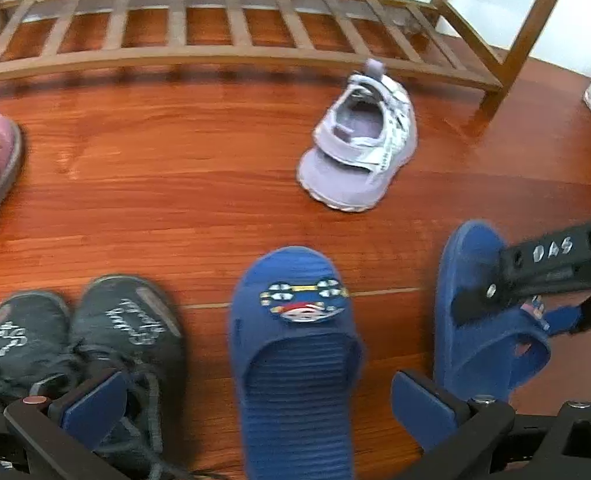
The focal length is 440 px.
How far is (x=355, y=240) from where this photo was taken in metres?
0.377

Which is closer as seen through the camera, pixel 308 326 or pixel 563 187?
pixel 308 326

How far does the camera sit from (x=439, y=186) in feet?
1.446

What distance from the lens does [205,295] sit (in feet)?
1.048

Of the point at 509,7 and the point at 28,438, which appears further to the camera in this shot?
the point at 509,7

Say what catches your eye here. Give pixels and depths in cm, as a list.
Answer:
- lilac sneaker (360,141): 34.6 cm
- wooden shoe rack (177,23): 45.1 cm

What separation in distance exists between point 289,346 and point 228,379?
0.186 ft

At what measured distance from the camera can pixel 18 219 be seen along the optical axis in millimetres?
323

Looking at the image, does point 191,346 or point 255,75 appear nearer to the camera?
point 191,346

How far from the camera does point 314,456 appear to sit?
9.56 inches

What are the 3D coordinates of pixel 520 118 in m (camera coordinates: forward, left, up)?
(0.576, -0.335, 0.183)

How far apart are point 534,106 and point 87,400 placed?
73.0cm

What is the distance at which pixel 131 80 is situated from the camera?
1.477ft

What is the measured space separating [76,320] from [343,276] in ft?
0.676

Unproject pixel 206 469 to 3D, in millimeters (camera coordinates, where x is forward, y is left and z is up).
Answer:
(247, 55, -145)

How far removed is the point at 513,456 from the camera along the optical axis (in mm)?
83

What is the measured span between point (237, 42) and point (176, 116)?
0.108 m

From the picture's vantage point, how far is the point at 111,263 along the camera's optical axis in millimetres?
318
